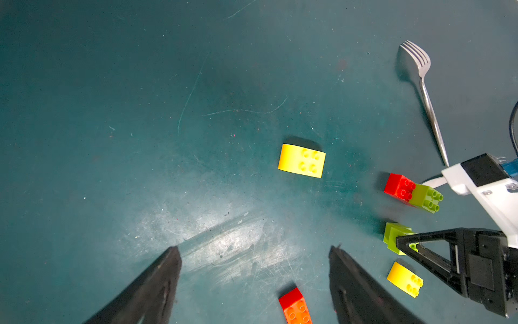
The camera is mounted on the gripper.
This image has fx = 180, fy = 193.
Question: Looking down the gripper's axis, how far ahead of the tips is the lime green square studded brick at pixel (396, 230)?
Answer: About 140 mm.

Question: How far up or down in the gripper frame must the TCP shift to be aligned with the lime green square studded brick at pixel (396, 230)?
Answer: 134 mm down.

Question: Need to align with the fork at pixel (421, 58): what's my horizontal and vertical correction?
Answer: 255 mm right, 87 mm up.

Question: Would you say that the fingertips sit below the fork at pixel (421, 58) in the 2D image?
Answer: Yes.

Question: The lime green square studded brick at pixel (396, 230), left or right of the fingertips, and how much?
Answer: 218 mm right.

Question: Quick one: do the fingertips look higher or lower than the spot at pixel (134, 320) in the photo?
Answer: Higher.

